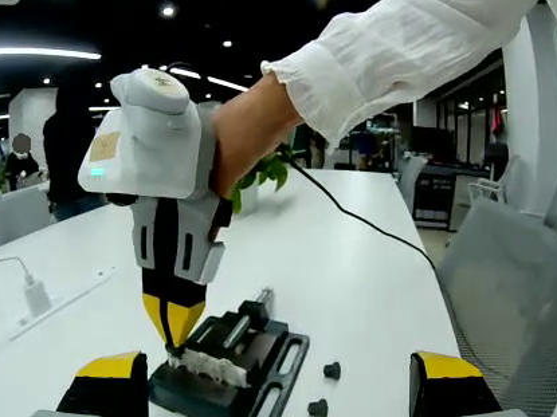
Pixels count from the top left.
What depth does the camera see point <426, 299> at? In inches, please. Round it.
around 15 in
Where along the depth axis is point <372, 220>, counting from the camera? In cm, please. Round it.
around 78 cm
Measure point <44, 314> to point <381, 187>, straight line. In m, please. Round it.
around 1.36 m
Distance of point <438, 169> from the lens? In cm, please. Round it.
around 265 cm
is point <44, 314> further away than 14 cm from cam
yep
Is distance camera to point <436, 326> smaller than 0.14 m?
nope
